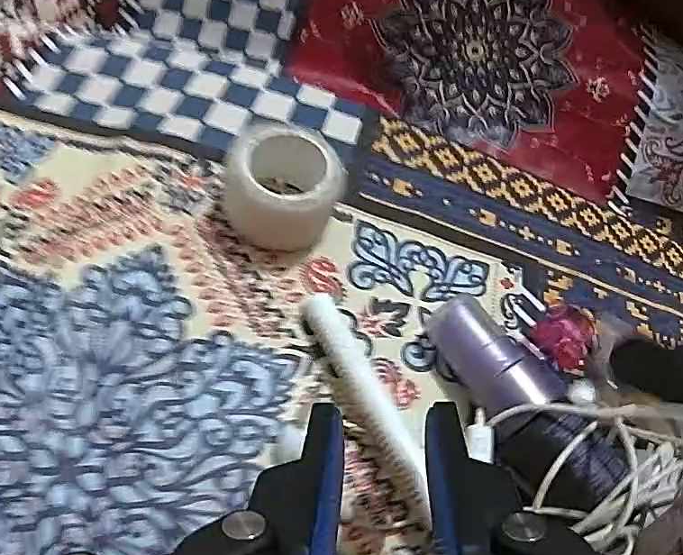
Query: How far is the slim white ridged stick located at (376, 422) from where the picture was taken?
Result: ~5.9 inches.
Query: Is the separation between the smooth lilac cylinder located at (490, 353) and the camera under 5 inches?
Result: No.
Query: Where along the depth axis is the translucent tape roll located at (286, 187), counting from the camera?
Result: ~6.9 inches.
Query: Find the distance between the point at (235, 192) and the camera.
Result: ~6.5 inches.
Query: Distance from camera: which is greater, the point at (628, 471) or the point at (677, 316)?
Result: The point at (677, 316).
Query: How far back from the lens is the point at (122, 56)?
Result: ~8.5 inches.
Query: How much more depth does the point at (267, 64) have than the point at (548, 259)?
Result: ~3.4 inches.
